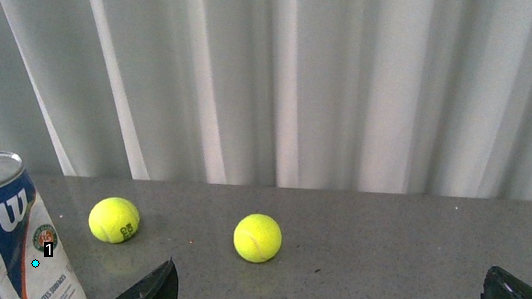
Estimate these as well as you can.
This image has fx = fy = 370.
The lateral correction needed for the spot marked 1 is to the left.
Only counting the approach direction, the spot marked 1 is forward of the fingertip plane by 7.3 in.
